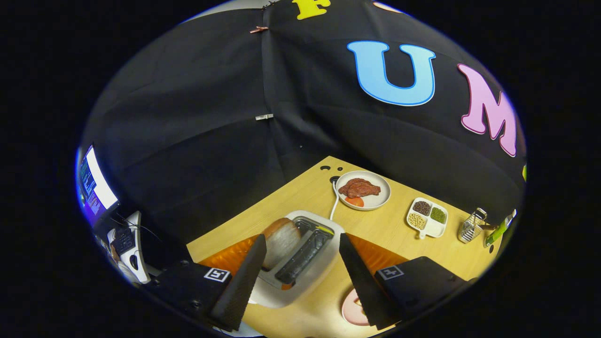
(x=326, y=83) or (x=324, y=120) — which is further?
(x=324, y=120)

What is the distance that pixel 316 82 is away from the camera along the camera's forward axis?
638 mm

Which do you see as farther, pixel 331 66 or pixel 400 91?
pixel 331 66

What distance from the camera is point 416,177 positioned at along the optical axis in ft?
1.699

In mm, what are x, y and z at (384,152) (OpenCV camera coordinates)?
(358, -85, 591)

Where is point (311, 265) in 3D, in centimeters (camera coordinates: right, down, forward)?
(1.5, 16.0, 18.1)

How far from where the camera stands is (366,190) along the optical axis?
0.513 meters

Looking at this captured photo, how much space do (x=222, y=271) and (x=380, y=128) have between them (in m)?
0.670

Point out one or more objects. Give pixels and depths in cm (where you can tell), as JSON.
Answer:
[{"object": "white plate", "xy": [382, 197], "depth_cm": 49.2}, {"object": "toaster", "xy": [301, 256], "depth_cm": 19.7}, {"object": "pink plate", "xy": [351, 308]}, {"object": "small wire rack", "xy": [471, 226]}]

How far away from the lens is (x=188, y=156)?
0.613 metres

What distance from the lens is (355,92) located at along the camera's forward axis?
21.34 inches

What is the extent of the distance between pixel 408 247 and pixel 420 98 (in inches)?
22.22

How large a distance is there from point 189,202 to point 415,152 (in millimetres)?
1114

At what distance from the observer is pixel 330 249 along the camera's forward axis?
8.11 inches

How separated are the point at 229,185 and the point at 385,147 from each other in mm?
836

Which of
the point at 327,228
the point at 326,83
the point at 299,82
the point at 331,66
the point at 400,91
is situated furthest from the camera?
the point at 299,82

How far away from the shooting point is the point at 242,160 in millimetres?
841

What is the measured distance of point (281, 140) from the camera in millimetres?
942
